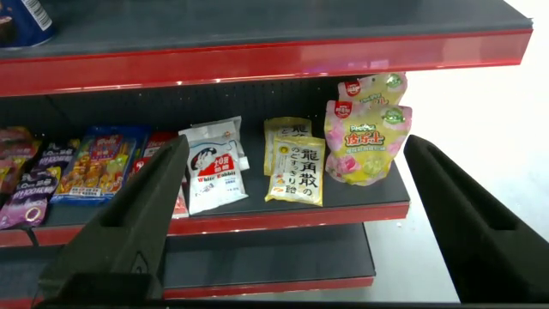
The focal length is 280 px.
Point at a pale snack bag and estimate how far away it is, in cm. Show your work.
Position in the image: (298, 151)
Edges: (272, 167), (323, 172)
Size in pixels = √((323 − 272)² + (172 − 167)²) = 51 px
Actual size ≈ 12.3 cm
Depth = focal length × actual size ÷ size in pixels = 280 × 12.3 ÷ 51 = 67.5 cm
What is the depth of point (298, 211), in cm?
64.4
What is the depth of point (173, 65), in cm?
31.7
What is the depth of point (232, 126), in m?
0.73
